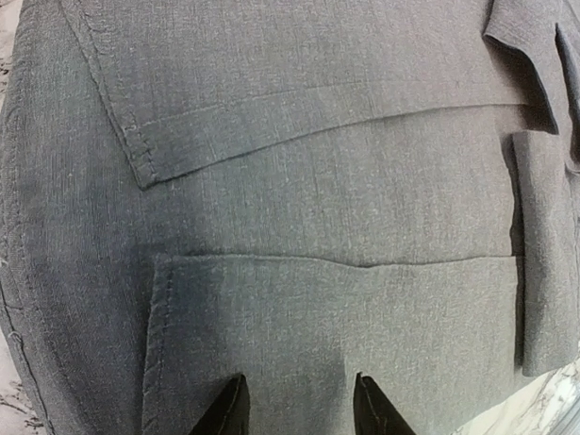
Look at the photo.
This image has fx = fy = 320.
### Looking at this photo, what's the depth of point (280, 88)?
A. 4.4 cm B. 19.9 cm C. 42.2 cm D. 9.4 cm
D

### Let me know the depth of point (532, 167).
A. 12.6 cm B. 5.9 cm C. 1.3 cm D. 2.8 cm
A

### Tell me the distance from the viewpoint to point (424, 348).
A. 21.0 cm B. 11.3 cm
B

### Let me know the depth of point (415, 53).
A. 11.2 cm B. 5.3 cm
A

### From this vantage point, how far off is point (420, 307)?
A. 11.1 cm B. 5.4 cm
A

